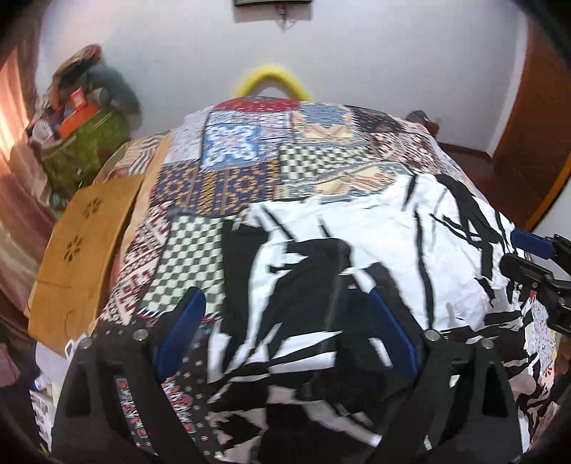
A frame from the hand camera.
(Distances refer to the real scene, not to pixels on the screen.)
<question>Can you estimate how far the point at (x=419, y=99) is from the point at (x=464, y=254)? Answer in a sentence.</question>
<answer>I get 153.7cm.</answer>
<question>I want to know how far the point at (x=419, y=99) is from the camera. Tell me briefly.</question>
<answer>Roughly 115.3cm.</answer>
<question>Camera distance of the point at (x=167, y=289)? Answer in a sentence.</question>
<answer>I'd estimate 27.6cm.</answer>
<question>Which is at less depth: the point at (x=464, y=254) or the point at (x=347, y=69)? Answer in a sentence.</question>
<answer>The point at (x=464, y=254) sits closer.</answer>
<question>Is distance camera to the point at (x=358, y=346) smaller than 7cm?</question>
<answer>no</answer>
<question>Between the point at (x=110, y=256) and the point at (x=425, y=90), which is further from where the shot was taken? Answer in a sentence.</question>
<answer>The point at (x=425, y=90) is deeper.</answer>
